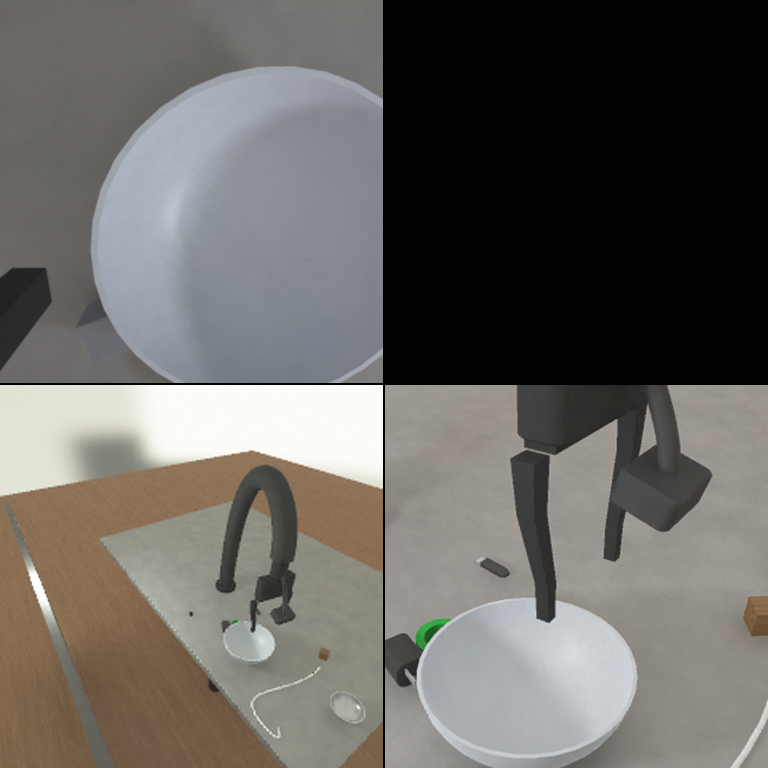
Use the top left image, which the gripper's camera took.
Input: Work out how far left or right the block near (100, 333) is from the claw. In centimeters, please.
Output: Left: 7.1 cm
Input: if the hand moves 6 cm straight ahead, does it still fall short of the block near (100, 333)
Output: Yes
